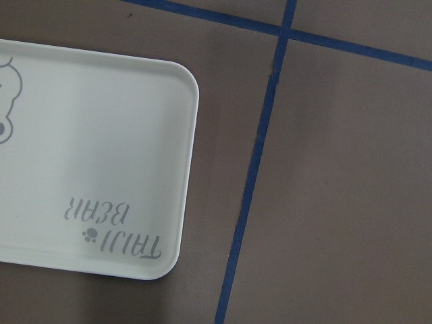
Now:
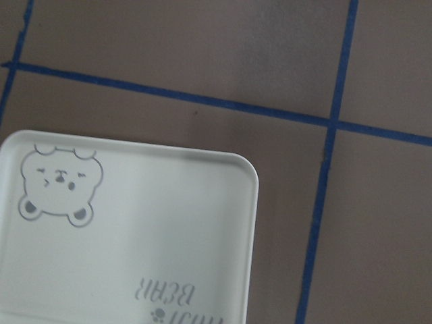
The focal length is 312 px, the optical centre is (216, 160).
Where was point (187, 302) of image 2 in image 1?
[122, 221]
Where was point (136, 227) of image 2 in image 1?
[63, 143]
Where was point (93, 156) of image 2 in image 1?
[9, 63]
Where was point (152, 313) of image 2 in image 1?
[84, 233]
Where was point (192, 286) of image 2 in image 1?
[127, 205]
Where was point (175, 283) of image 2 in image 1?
[108, 203]
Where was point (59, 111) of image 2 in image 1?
out of view
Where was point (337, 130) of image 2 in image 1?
[289, 40]
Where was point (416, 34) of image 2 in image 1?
out of view
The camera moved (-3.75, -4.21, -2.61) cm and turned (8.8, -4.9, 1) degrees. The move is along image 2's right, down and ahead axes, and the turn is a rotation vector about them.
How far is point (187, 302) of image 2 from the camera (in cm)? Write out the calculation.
Same point in image 1: (122, 221)
Lens distortion: small
With the camera's turn undone = (122, 221) rotated by (-8.8, 4.9, -1) degrees = (149, 272)
Disparity in x = 149 − 187 = -38 px
Pixels from centre = 149 − 216 = -67 px
Depth = (focal length × move right − pixels from centre × move ahead) ÷ disparity = (312 × (-3.75) − (-67) × (-2.61)) ÷ (-38) = (-1170 − 174.87) ÷ (-38) = -1344.87 ÷ (-38) = 35.4 cm
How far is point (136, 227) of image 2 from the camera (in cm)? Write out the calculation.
Same point in image 1: (63, 143)
Lens distortion: small
With the camera's turn undone = (63, 143) rotated by (-8.8, 4.9, -1) degrees = (94, 193)
Disparity in x = 94 − 136 = -42 px
Pixels from centre = 94 − 216 = -122 px
Depth = (focal length × move right − pixels from centre × move ahead) ÷ disparity = (312 × (-3.75) − (-122) × (-2.61)) ÷ (-42) = (-1170 − 318.42) ÷ (-42) = -1488.42 ÷ (-42) = 35.4 cm
